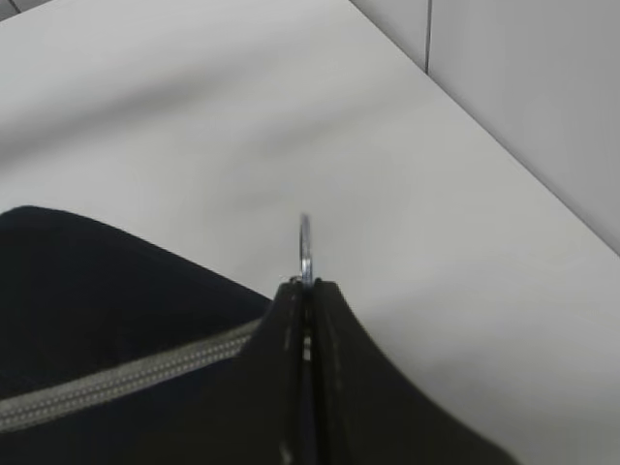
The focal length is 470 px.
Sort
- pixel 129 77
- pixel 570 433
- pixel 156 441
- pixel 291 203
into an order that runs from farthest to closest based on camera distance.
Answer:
1. pixel 129 77
2. pixel 291 203
3. pixel 570 433
4. pixel 156 441

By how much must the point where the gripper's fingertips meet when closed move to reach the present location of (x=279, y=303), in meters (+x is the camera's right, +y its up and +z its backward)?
(-0.006, 0.006, 0.018)

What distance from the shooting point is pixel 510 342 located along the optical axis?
0.913 feet

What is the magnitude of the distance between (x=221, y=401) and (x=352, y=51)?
465 millimetres

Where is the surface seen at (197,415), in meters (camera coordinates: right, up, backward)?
(-0.016, -0.028, -0.067)

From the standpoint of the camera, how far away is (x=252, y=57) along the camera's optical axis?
51.1 cm

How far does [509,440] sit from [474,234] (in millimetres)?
131

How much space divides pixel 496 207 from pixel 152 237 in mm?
262

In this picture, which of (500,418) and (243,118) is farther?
(243,118)

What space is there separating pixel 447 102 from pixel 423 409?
0.386 metres

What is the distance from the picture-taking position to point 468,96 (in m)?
0.412

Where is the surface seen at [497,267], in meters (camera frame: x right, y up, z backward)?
(0.120, -0.034, -0.309)

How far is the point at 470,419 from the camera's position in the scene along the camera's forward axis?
25.7cm

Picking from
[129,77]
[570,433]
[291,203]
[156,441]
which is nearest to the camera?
[156,441]

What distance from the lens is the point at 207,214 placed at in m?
0.384

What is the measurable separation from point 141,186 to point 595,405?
1.188 ft

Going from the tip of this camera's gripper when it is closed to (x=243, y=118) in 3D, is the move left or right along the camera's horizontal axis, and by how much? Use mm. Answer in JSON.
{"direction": "left", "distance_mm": 64}

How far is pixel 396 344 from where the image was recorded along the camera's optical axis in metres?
0.290

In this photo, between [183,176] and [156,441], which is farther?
[183,176]

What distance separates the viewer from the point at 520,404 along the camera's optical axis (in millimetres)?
257

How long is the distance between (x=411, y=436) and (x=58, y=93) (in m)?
0.574

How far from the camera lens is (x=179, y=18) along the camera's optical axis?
1.915 ft

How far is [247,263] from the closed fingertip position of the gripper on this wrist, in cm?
23.1

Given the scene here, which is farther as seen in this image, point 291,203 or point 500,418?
point 291,203

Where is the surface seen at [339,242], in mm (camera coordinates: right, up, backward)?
(20, -20, -344)

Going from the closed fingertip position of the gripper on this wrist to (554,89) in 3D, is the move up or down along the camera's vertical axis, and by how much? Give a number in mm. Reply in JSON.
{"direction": "up", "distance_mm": 110}

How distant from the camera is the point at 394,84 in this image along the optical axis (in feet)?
1.462
